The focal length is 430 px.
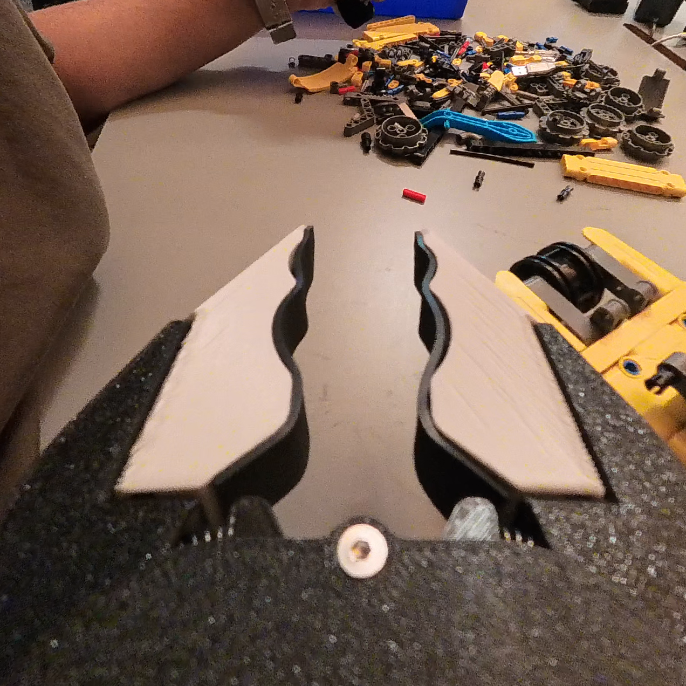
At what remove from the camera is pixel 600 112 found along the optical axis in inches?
13.20

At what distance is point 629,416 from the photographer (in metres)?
0.073

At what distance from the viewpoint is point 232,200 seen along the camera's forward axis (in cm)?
27.4

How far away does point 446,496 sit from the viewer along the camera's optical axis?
0.264ft

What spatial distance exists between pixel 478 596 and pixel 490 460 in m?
0.021

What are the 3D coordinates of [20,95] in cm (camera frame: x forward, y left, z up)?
(17.8, 13.4, 10.6)

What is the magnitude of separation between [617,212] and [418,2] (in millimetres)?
366

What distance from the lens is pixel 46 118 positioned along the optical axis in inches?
7.38

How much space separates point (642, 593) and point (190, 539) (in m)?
0.057

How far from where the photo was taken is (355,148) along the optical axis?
311 mm

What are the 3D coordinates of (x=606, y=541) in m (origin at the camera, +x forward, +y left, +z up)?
(0.059, -0.035, -0.025)

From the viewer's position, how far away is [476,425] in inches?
2.89

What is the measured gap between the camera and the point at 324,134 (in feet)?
1.046

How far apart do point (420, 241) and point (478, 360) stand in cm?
5.1

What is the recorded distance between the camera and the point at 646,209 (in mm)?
286

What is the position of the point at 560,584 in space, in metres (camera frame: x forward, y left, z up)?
(0.053, -0.025, -0.026)
